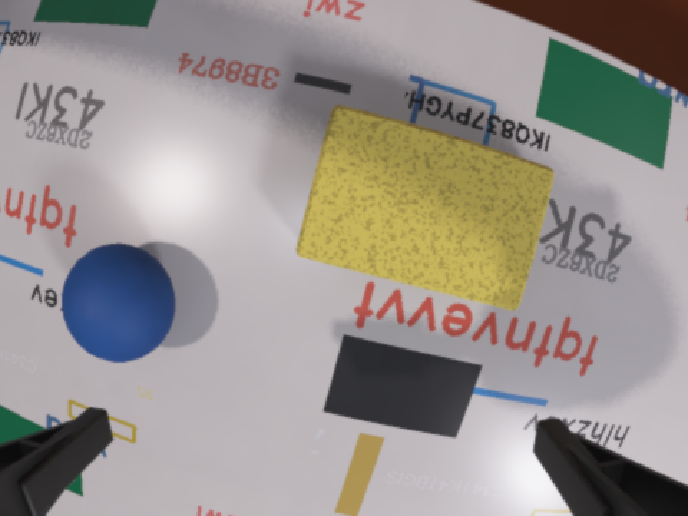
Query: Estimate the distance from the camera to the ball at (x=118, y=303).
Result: 16.7 centimetres
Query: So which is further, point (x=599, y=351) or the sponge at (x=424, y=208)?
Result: point (x=599, y=351)
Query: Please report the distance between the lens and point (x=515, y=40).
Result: 20.2 centimetres
